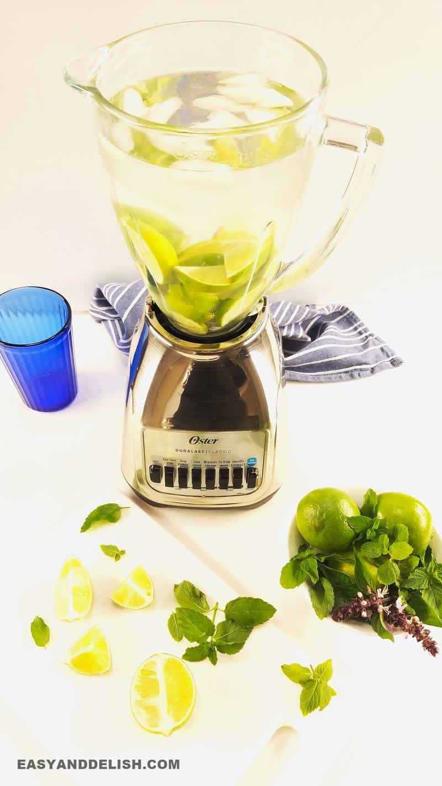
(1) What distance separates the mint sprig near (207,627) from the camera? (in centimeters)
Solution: 65.0 centimetres
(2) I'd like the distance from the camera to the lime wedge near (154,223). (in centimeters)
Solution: 60.5 centimetres
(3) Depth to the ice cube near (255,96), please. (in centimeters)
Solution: 62.1 centimetres
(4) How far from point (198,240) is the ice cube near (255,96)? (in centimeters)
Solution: 10.3 centimetres
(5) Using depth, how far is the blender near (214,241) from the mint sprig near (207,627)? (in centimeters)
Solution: 25.9 centimetres
